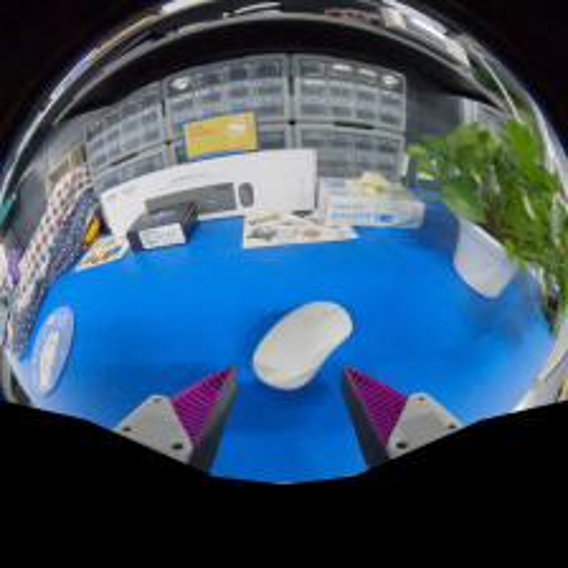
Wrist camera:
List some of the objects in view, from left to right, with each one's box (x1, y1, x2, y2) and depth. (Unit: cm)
1. sticker sheet: [76, 236, 129, 271]; 42.7 cm
2. white keyboard box: [101, 150, 317, 236]; 41.8 cm
3. small black box: [127, 203, 198, 251]; 36.8 cm
4. yellow card: [183, 109, 259, 160]; 33.9 cm
5. sticker sheet: [243, 210, 358, 248]; 41.7 cm
6. white computer mouse: [254, 302, 352, 390]; 19.9 cm

